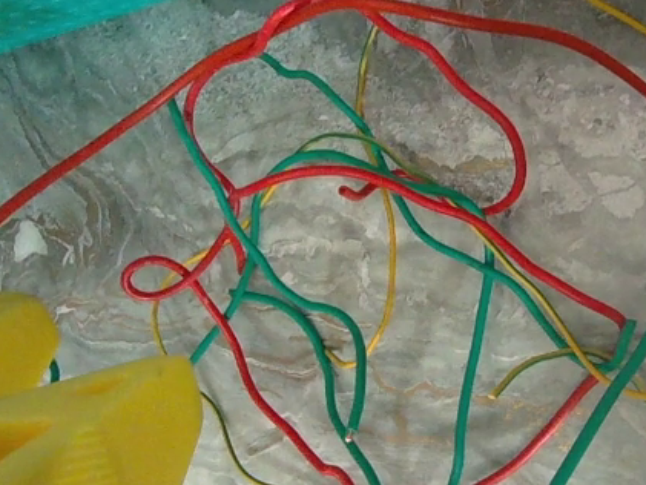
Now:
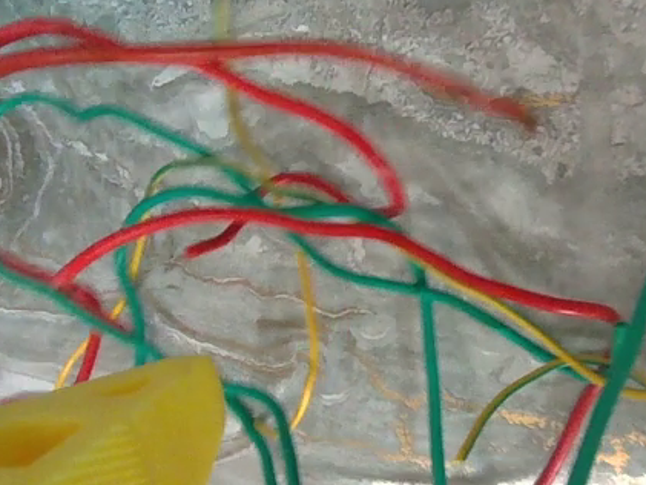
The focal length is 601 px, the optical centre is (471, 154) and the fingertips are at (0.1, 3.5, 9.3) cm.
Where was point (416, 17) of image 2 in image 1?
[403, 108]
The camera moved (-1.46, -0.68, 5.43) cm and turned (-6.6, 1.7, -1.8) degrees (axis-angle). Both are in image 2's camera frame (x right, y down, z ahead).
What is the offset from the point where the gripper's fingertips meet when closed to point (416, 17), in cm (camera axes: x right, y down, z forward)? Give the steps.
Same point in image 1: (403, 108)
Lens distortion: small
Without the rotation = (403, 108) rotated by (6.6, -1.7, 1.8) degrees = (386, 35)
Parallax in x = 386 - 416 = -30 px
Pixels from centre = 386 - 471 = -85 px
Depth = (focal length * move right - pixels from centre * move ahead) / parallax = (601 * (-1.46) - (-85) * 5.43) / (-30) = (-877.46 - (-461.55)) / (-30) = -415.91 / (-30) = 13.9 cm
Right of the camera = (x - centre x) * depth / focal length = (416 - 471) * 13.9 / 601 = -1.3 cm
Down from the camera = (y - centre y) * depth / focal length = (17 - 154) * 13.9 / 601 = -3.2 cm
From the fingertips = (right, down, depth) - fingertips = (-1.3, -3.2, 13.9) - (0.1, 3.5, 9.3) = (-1.4, -6.7, 4.6) cm
If I closed now, would that point be between the fingertips? no
